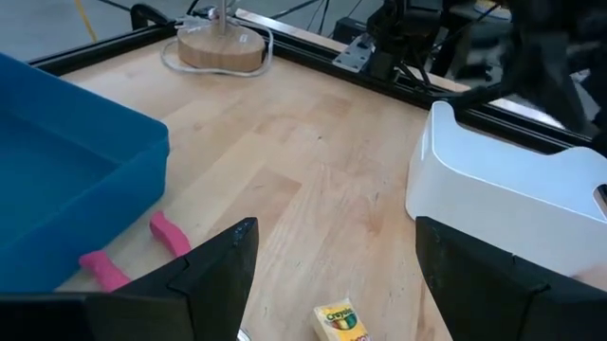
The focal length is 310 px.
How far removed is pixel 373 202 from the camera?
333mm

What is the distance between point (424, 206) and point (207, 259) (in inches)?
10.57

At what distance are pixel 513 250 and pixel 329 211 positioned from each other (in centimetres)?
18.2

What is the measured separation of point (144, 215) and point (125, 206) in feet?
0.107

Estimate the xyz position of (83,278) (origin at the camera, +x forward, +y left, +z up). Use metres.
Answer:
(0.220, 0.161, -0.076)

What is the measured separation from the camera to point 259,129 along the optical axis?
39.1 cm

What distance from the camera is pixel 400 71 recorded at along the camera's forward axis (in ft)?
1.799

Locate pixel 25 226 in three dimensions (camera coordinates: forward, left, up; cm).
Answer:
(23.8, 22.0, -4.2)

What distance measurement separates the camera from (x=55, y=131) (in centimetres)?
31.2

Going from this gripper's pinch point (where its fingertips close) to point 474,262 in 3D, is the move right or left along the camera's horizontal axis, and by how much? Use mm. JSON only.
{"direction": "right", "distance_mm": 30}

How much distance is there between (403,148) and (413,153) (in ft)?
0.105

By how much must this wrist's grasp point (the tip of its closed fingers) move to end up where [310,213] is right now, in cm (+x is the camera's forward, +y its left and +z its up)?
(19.5, 0.6, -2.0)

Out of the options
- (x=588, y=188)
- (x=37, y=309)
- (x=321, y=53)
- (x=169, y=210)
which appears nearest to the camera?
(x=37, y=309)

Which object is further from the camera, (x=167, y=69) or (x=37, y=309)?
(x=167, y=69)

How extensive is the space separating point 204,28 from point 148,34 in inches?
3.66

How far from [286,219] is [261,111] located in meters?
0.187

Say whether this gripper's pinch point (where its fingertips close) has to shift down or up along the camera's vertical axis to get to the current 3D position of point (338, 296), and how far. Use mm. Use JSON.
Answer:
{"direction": "down", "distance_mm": 81}

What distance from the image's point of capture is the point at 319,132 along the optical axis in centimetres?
41.1

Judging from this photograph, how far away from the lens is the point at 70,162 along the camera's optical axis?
291mm

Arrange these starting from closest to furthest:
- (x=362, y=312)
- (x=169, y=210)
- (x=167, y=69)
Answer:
1. (x=362, y=312)
2. (x=169, y=210)
3. (x=167, y=69)

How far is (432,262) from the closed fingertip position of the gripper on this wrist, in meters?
0.034

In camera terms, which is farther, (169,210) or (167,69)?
(167,69)

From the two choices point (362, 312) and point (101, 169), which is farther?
point (101, 169)

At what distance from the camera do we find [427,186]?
289mm

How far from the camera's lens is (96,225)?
0.214m

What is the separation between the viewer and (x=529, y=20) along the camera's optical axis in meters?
0.269

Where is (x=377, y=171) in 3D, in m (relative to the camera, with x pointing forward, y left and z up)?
(0.372, -0.087, 0.002)
